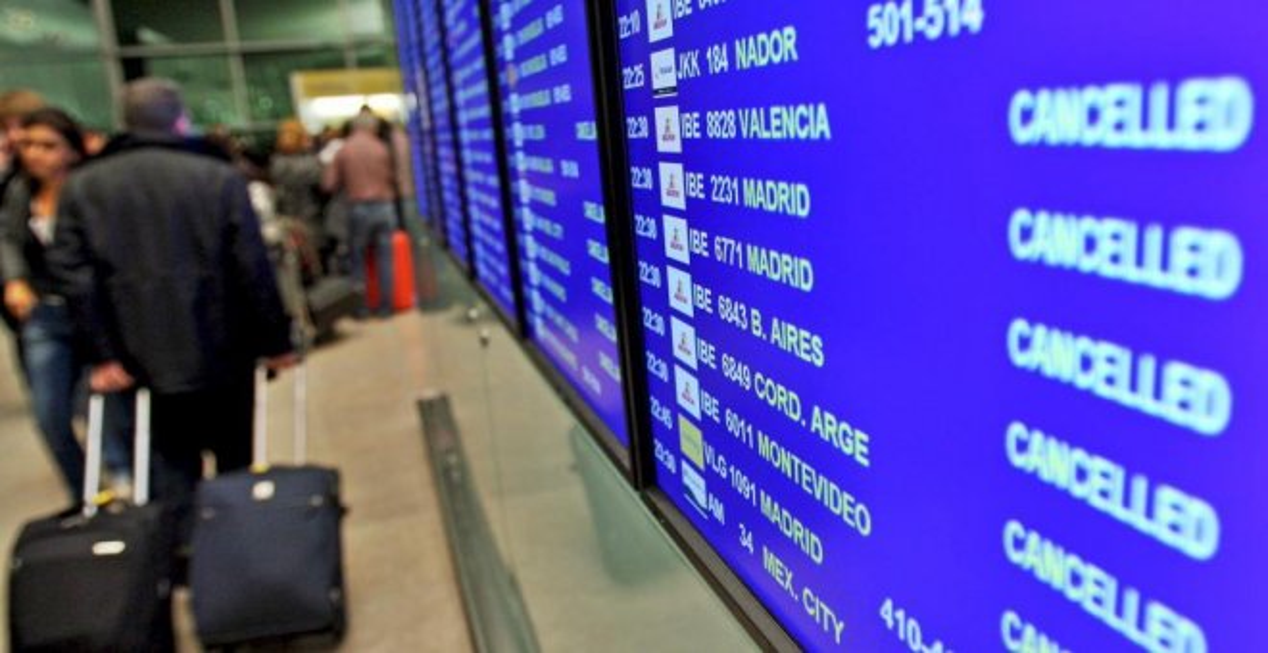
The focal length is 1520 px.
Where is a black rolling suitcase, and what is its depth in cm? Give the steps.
Location: (269, 546)
Edges: (256, 640), (296, 369)
Size in pixels = √((296 − 256)² + (640 − 369)²) = 274 px
Real size ≈ 88.7 cm
Depth = focal length × real size ÷ size in pixels = 1520 × 88.7 ÷ 274 = 492.1 cm
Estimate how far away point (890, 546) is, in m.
2.43
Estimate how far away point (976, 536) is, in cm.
230.7
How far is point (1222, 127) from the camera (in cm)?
208.3
